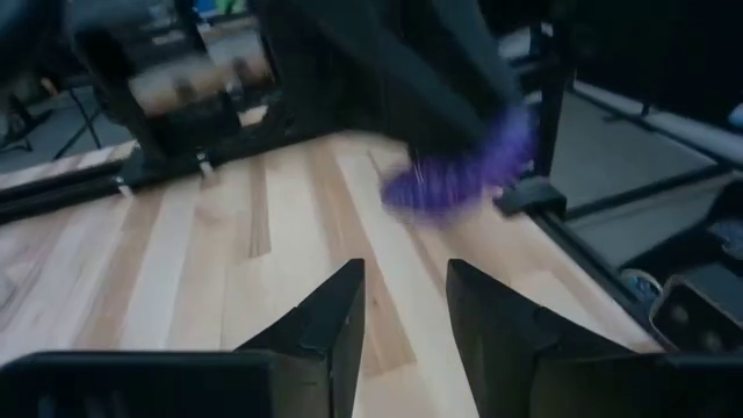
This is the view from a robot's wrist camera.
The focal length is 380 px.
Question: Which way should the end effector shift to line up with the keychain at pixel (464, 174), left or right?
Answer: right

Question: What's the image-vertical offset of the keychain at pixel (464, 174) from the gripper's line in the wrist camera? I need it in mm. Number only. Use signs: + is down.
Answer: -32

